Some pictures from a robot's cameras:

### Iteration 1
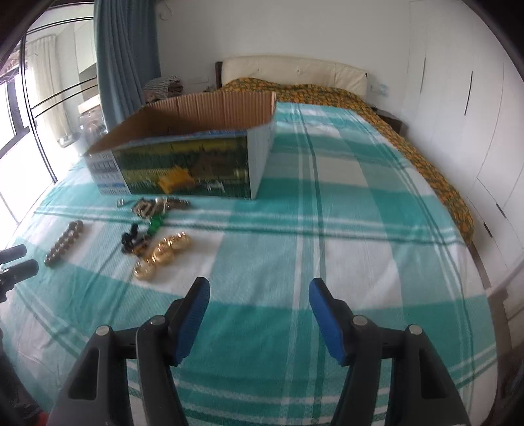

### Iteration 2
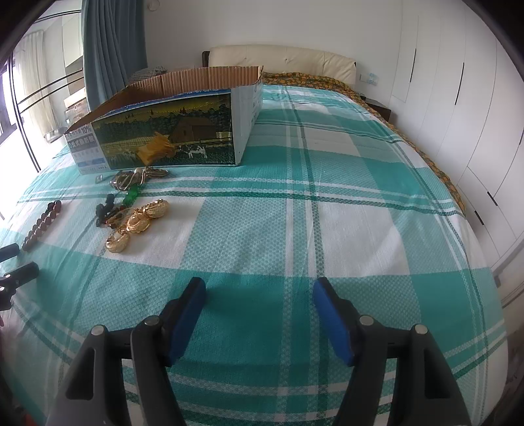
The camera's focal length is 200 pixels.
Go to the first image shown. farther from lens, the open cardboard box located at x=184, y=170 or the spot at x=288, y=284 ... the open cardboard box located at x=184, y=170
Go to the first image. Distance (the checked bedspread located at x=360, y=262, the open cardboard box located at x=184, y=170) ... 213 mm
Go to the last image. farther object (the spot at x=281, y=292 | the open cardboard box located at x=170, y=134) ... the open cardboard box located at x=170, y=134
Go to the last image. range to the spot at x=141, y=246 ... 142 mm
